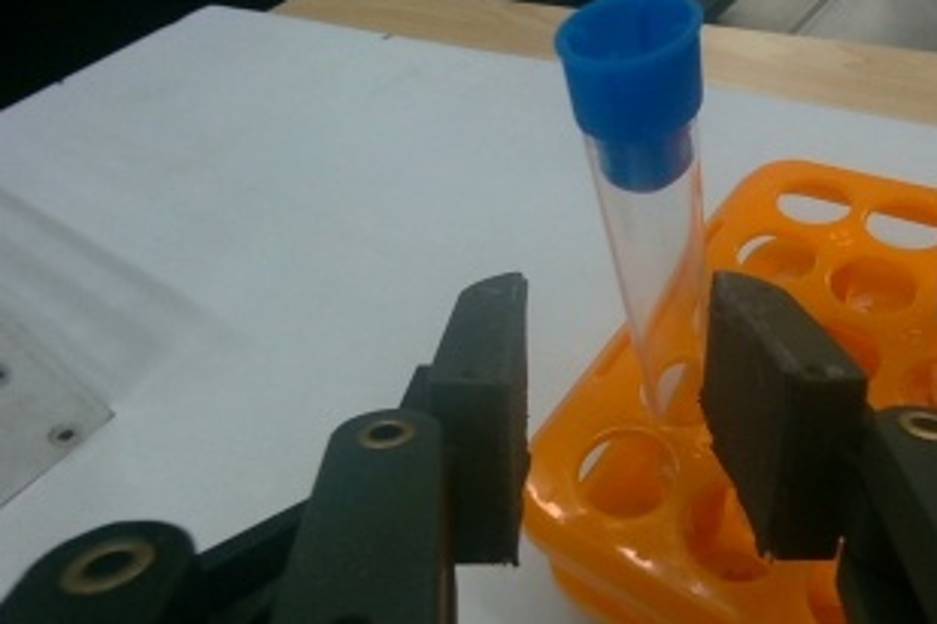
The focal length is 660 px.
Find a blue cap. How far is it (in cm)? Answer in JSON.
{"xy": [629, 37], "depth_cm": 7.9}
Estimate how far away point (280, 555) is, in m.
0.07
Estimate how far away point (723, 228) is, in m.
0.17
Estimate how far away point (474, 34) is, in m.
0.43
